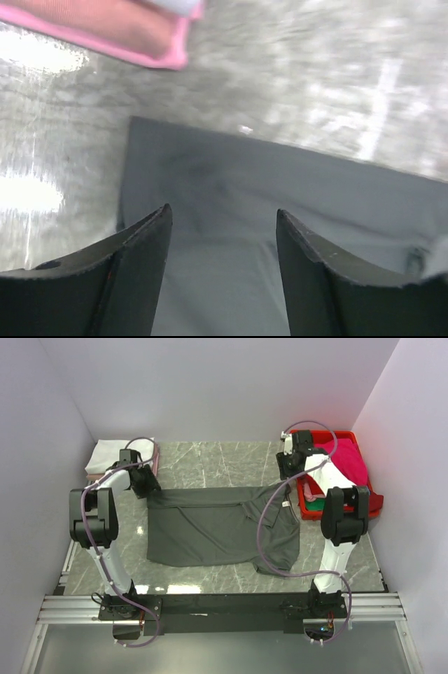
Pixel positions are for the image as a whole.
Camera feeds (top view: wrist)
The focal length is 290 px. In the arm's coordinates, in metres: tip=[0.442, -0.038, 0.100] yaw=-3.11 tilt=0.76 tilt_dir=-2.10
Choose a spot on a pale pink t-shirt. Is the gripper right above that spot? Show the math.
Pale pink t-shirt: pixel (147, 38)
Going straight down, the gripper lands at: (178, 177)
Error right in the image: about -0.026 m
Error up in the image: about 0.087 m
Image right, in the arm's axes = (cos(yaw), sin(yaw)) = (cos(-3.11), sin(-3.11)) = (-1.000, -0.032)
Image up, in the arm's axes = (-sin(yaw), cos(yaw)) = (0.032, -1.000)
Move = error right * image right + error up * image up = -0.026 * (-1.000, -0.032) + 0.087 * (0.032, -1.000) = (0.029, -0.086) m
Target = tip + move = (0.442, -0.038) + (0.029, -0.086) = (0.471, -0.124) m
Length of the move = sqrt(0.029^2 + (-0.086)^2) = 0.091 m
Lined up (within 0.02 m)? 0.091 >= 0.02, so no
